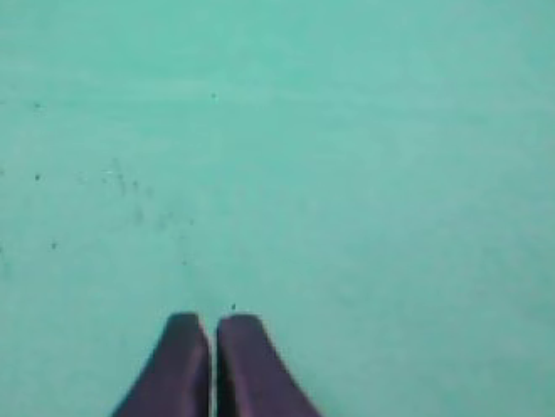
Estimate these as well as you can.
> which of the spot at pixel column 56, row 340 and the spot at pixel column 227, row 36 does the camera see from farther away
The spot at pixel column 227, row 36.
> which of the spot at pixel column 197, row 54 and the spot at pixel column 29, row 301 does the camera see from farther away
The spot at pixel column 197, row 54.
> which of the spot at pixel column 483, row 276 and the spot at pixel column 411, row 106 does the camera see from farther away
The spot at pixel column 411, row 106.
